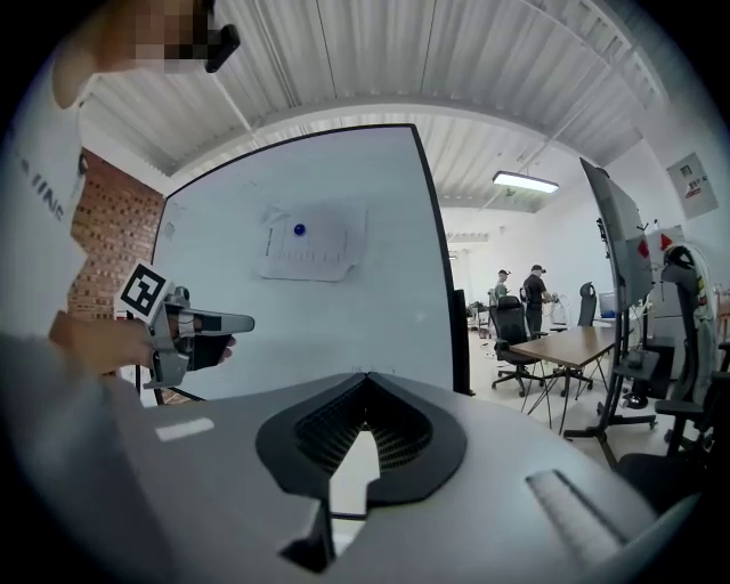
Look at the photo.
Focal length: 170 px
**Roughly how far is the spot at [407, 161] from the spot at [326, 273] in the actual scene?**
38.4 centimeters

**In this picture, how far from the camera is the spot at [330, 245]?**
39.4 centimeters

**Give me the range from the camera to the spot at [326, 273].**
38.6 centimeters

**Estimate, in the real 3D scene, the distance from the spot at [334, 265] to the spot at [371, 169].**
28.9 centimeters

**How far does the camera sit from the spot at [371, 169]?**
41.6 centimeters

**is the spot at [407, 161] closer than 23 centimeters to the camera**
no

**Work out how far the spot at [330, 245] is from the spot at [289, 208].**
17.2 centimeters

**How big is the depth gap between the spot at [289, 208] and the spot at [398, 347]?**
6.9 centimeters

